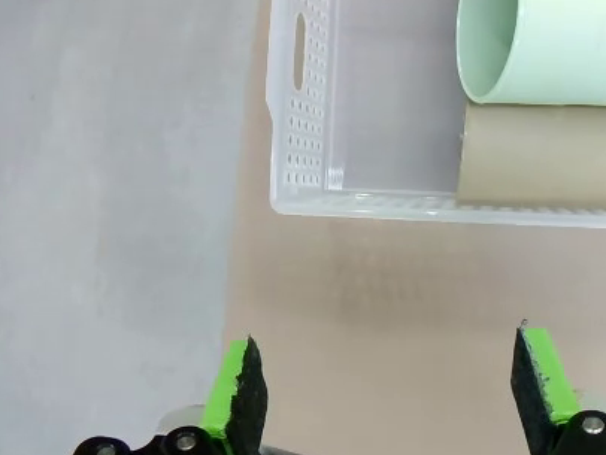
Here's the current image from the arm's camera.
Operator: The mint green cup at [597, 44] — depth?
Robot: roughly 21.5 centimetres
Operator: The spot at [36, 215] — depth?
Robot: roughly 156.2 centimetres
Operator: The spot at [536, 370] — depth?
Robot: roughly 11.2 centimetres
Operator: The spot at [441, 288] — depth?
Robot: roughly 37.9 centimetres
Operator: The spot at [372, 287] — depth?
Robot: roughly 39.6 centimetres
Operator: The spot at [252, 252] — depth?
Robot: roughly 42.5 centimetres
Operator: What's the distance between the spot at [36, 215] and the mint green cup at [597, 44]?
Robot: roughly 166.4 centimetres
